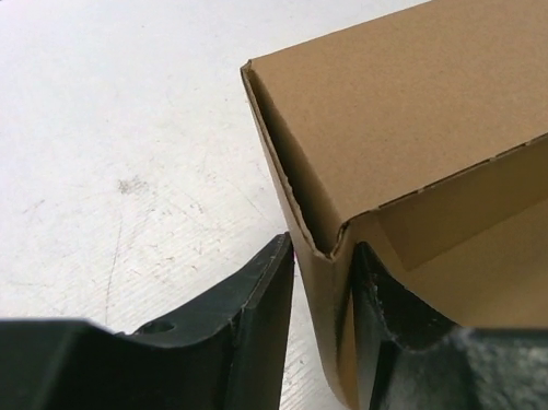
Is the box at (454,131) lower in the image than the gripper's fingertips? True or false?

false

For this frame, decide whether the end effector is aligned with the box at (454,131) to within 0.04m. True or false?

false

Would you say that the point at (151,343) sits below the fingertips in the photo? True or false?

true

